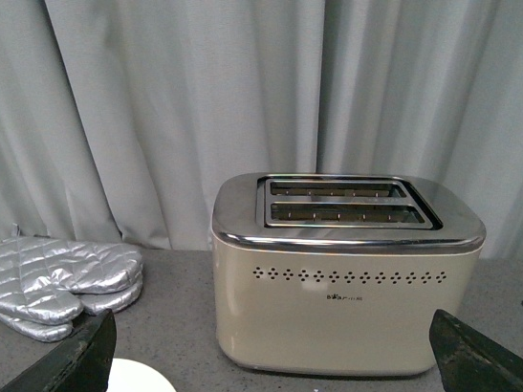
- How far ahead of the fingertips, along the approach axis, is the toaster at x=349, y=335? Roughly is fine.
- 19 cm more.
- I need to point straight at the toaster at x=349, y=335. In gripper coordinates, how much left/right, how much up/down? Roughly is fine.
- Move 10 cm to the right and 20 cm down.
